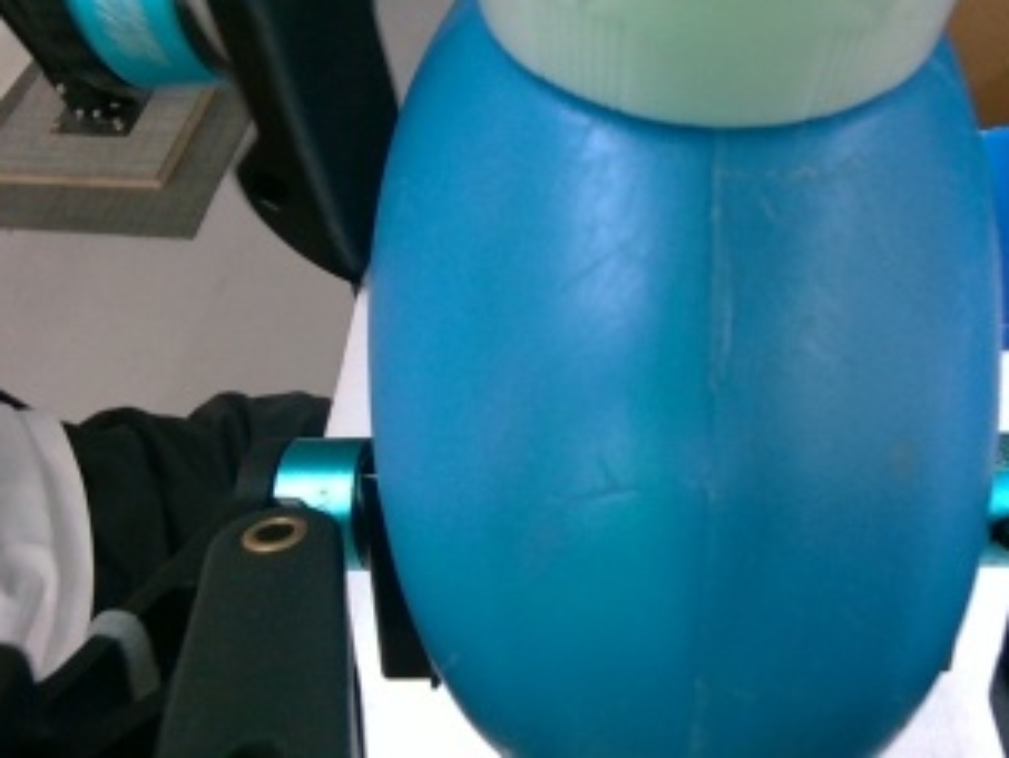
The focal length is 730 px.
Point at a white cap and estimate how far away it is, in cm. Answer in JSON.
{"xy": [709, 41], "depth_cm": 3.6}
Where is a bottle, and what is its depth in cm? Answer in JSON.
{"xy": [686, 292], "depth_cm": 4.1}
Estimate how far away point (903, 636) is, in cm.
4.7
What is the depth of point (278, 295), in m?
1.402
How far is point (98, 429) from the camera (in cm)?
40.6
